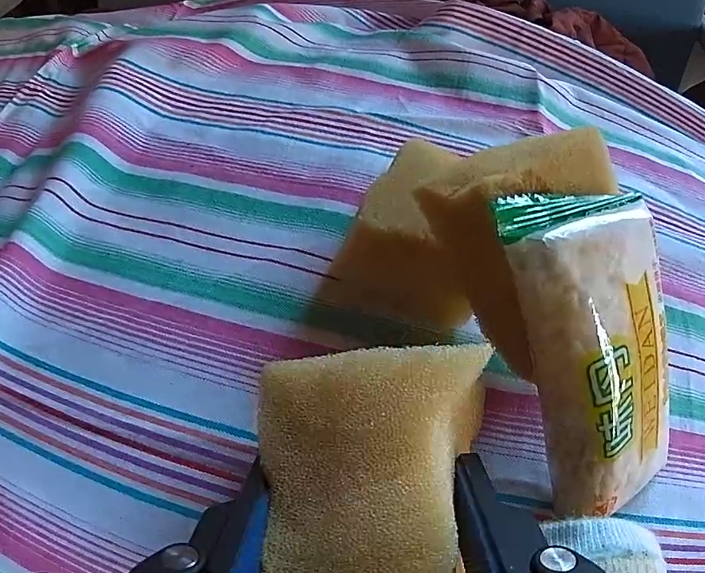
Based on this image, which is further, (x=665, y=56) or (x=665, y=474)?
(x=665, y=56)

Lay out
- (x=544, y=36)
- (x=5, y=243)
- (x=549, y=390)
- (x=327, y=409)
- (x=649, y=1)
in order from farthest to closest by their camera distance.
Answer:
(x=649, y=1), (x=544, y=36), (x=5, y=243), (x=549, y=390), (x=327, y=409)

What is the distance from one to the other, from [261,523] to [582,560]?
0.204ft

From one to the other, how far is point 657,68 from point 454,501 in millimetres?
853

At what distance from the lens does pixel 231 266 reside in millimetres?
192

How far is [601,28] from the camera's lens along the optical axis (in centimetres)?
50.1

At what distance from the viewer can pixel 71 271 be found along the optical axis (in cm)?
18.4

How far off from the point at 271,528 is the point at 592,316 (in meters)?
0.094

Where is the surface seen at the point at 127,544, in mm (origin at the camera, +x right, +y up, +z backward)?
(-71, -78, -125)

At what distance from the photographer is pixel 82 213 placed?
0.200 m

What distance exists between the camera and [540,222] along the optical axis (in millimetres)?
116

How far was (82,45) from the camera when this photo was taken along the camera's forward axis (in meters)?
0.306

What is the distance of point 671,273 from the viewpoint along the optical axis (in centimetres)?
21.0

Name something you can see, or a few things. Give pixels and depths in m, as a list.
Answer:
- yellow sponge [369, 496]: 0.092 m
- cracker packet [595, 353]: 0.115 m

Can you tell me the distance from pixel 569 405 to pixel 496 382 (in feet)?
0.161

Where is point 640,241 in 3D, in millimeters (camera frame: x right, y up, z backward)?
(82, 15, -122)

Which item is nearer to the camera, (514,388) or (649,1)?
(514,388)

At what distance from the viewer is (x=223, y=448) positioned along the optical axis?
14.8 centimetres
